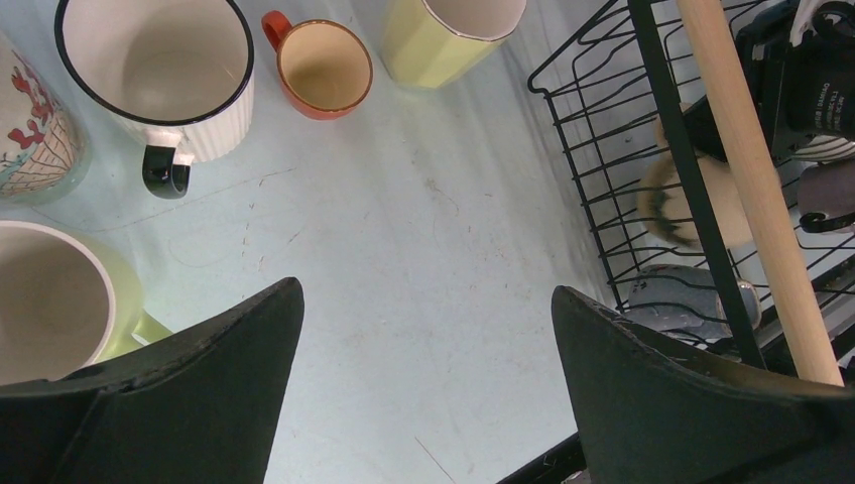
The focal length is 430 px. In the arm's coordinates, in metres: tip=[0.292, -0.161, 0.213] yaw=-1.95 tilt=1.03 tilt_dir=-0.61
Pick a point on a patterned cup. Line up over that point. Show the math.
Patterned cup: at (42, 166)
Going straight down, the gripper lands at: (332, 292)
Offset right in the image ≈ -0.161 m
Offset up in the image ≈ 0.065 m
Image right, in the arm's axes = (cos(yaw), sin(yaw)) = (cos(-1.95), sin(-1.95)) = (-0.370, -0.929)
Image up, in the arm's axes = (-sin(yaw), cos(yaw)) = (0.929, -0.370)
Move = offset right × image right + offset up × image up = -0.161 × (-0.370, -0.929) + 0.065 × (0.929, -0.370) = (0.120, 0.126) m
Goal = tip + move = (0.292, -0.161) + (0.120, 0.126) = (0.412, -0.035) m
Length of the move = √(0.120² + 0.126²) = 0.174 m
Lined up already (within 0.02 m)? 0.174 ≥ 0.02, so no
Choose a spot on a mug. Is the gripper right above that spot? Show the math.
Mug: at (155, 55)
Going straight down, the gripper lands at: (332, 292)
Offset right in the image ≈ -0.127 m
Offset up in the image ≈ 0.162 m
Image right, in the arm's axes = (cos(yaw), sin(yaw)) = (cos(-1.95), sin(-1.95)) = (-0.370, -0.929)
Image up, in the arm's axes = (-sin(yaw), cos(yaw)) = (0.929, -0.370)
Move = offset right × image right + offset up × image up = -0.127 × (-0.370, -0.929) + 0.162 × (0.929, -0.370) = (0.197, 0.058) m
Goal = tip + move = (0.292, -0.161) + (0.197, 0.058) = (0.489, -0.103) m
Length of the move = √(0.197² + 0.058²) = 0.205 m
Lined up (within 0.02 m)? 0.205 ≥ 0.02, so no
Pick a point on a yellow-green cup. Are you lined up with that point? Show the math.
Yellow-green cup: at (73, 315)
Going straight down, the gripper lands at: (332, 292)
Offset right in the image ≈ -0.163 m
Offset up in the image ≈ -0.014 m
Image right, in the arm's axes = (cos(yaw), sin(yaw)) = (cos(-1.95), sin(-1.95)) = (-0.370, -0.929)
Image up, in the arm's axes = (-sin(yaw), cos(yaw)) = (0.929, -0.370)
Move = offset right × image right + offset up × image up = -0.163 × (-0.370, -0.929) + (-0.014) × (0.929, -0.370) = (0.047, 0.157) m
Goal = tip + move = (0.292, -0.161) + (0.047, 0.157) = (0.339, -0.004) m
Length of the move = √(0.047² + 0.157²) = 0.164 m
Lined up (within 0.02 m)? 0.164 ≥ 0.02, so no
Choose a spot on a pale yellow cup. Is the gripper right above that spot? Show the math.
Pale yellow cup: at (444, 32)
Going straight down, the gripper lands at: (332, 292)
Offset right in the image ≈ 0.048 m
Offset up in the image ≈ 0.161 m
Image right, in the arm's axes = (cos(yaw), sin(yaw)) = (cos(-1.95), sin(-1.95)) = (-0.370, -0.929)
Image up, in the arm's axes = (-sin(yaw), cos(yaw)) = (0.929, -0.370)
Move = offset right × image right + offset up × image up = 0.048 × (-0.370, -0.929) + 0.161 × (0.929, -0.370) = (0.132, -0.104) m
Goal = tip + move = (0.292, -0.161) + (0.132, -0.104) = (0.424, -0.265) m
Length of the move = √(0.132² + (-0.104)²) = 0.168 m
Lined up (within 0.02 m)? 0.168 ≥ 0.02, so no
